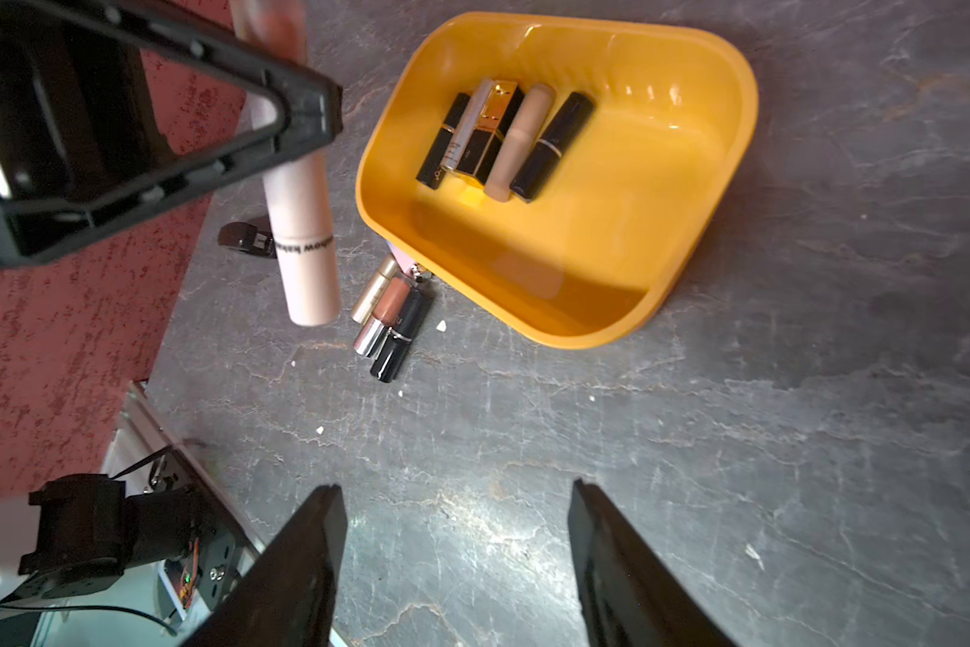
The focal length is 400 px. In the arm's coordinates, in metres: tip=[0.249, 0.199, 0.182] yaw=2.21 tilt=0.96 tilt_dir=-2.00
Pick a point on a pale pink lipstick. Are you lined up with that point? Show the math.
Pale pink lipstick: pixel (303, 230)
Going straight down, the gripper lands at: (626, 465)
Error right in the picture ≈ -0.044 m
Error up in the picture ≈ 0.073 m
Picture right, in the arm's axes = (cos(yaw), sin(yaw)) = (cos(2.21), sin(2.21)) = (-0.597, 0.803)
Picture up, in the arm's axes = (-sin(yaw), cos(yaw)) = (-0.803, -0.597)
Move = error right × picture right + error up × picture up = -0.044 × (-0.597, 0.803) + 0.073 × (-0.803, -0.597) = (-0.032, -0.079) m
New position = tip + move = (0.249, 0.199) + (-0.032, -0.079) = (0.217, 0.120) m
Distance to move = √((-0.032)² + (-0.079)²) = 0.085 m
Lined up (within 0.02 m)? 0.085 ≥ 0.02, so no
